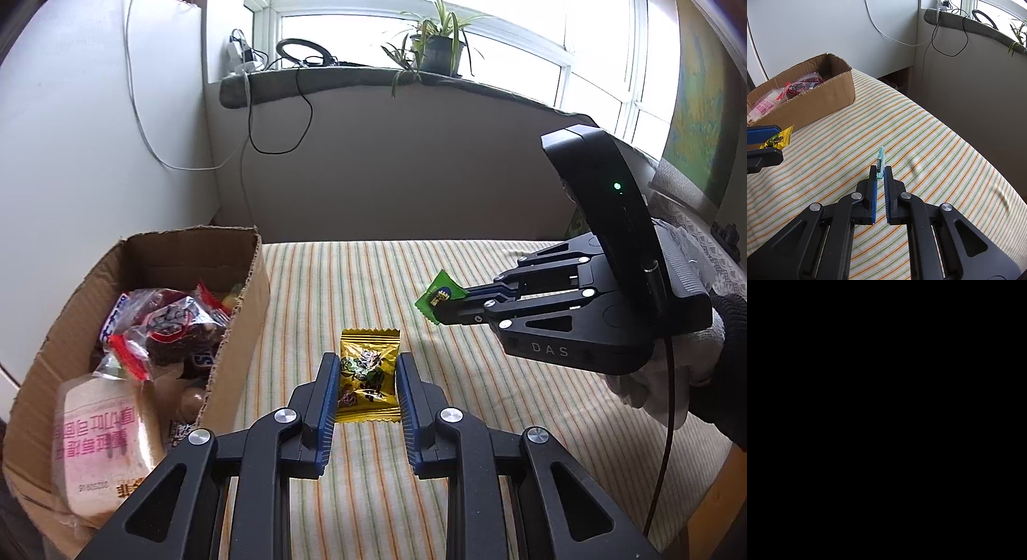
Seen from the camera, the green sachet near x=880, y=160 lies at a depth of 5 in.
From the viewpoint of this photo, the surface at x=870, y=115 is 8 in away.
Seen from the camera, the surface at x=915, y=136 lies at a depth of 7 in.
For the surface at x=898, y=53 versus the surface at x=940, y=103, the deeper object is the surface at x=940, y=103.
